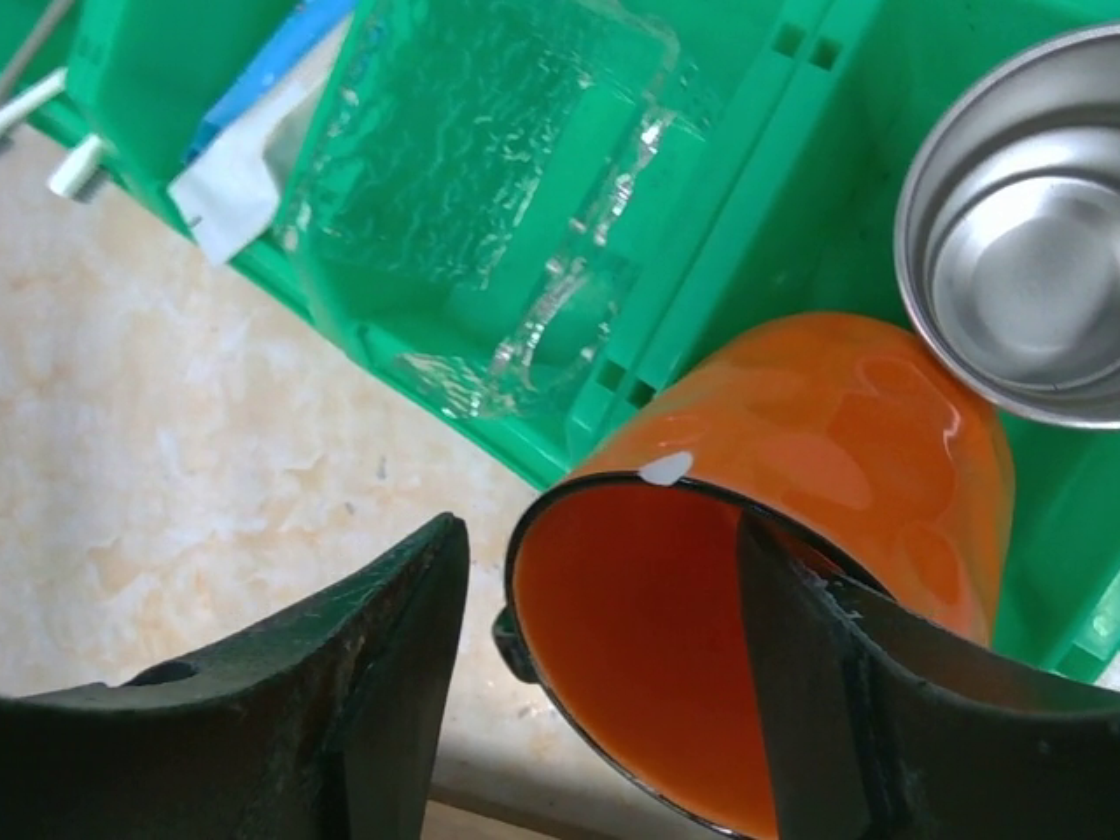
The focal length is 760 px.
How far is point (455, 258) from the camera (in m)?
0.271
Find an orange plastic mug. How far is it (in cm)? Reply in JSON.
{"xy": [819, 429], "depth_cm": 13.6}
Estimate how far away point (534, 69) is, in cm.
25.1
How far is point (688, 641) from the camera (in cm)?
17.5
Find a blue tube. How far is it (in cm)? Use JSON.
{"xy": [279, 60], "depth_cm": 28.9}
